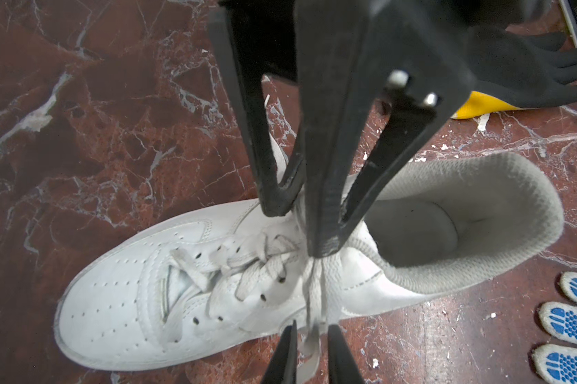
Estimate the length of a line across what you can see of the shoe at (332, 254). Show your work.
Real span ≈ 27.0 cm
Opposite edges: (56, 315), (560, 204)
Apparent span = sqrt((560 - 56)^2 + (315 - 204)^2) = 516 px
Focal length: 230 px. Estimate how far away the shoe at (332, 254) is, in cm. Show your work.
Depth = focal length * real span / apparent span = 230 * 27.0 / 516 = 12.0 cm
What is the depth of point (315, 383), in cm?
18.1
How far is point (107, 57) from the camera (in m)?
0.24
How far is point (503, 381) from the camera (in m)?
0.19
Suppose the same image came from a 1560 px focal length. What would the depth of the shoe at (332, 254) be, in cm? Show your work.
Depth = focal length * real span / apparent span = 1560 * 27.0 / 516 = 81.6 cm
